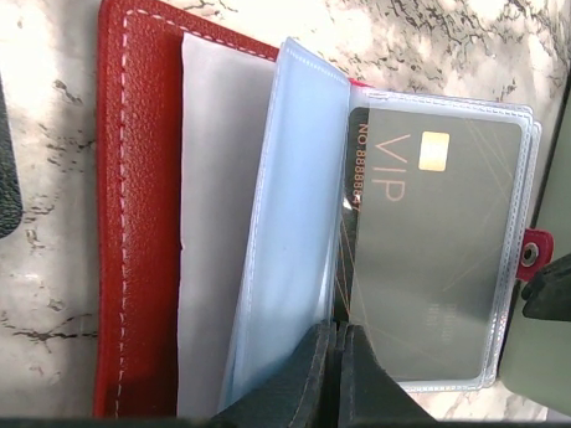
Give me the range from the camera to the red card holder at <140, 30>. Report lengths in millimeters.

81 mm

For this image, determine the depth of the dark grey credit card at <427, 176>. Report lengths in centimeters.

14.3 cm

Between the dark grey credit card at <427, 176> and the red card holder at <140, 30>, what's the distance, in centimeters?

8.5 cm

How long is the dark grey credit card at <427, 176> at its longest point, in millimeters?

84 mm

